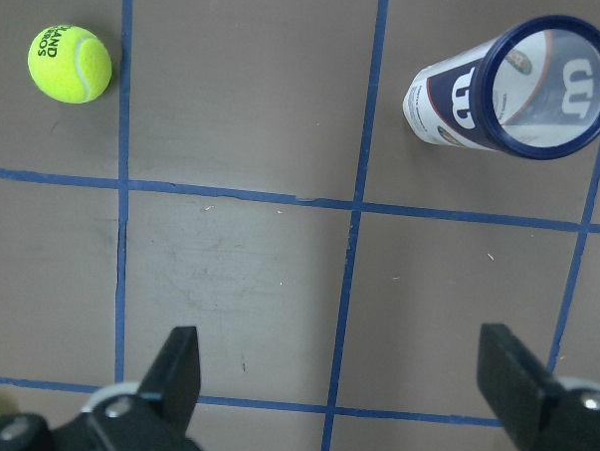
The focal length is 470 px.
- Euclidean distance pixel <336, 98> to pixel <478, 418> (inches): 15.4
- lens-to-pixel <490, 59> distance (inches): 9.7
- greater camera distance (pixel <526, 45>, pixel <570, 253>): pixel <570, 253>
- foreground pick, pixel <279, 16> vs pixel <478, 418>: pixel <279, 16>
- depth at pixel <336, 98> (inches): 17.7
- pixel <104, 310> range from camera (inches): 19.7
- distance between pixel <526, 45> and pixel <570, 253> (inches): 11.8
